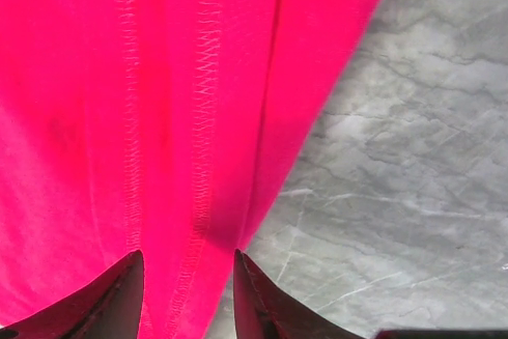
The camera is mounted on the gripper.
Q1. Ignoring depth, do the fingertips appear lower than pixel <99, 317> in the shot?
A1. No.

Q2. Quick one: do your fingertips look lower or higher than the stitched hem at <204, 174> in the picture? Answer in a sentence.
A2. The fingertips are lower in the picture.

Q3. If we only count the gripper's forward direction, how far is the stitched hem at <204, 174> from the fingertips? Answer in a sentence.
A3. The stitched hem at <204, 174> lies ahead of the gripper tips, along the gripper axis, by 1.0 in.

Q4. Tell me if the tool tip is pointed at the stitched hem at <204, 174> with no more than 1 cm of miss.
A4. no

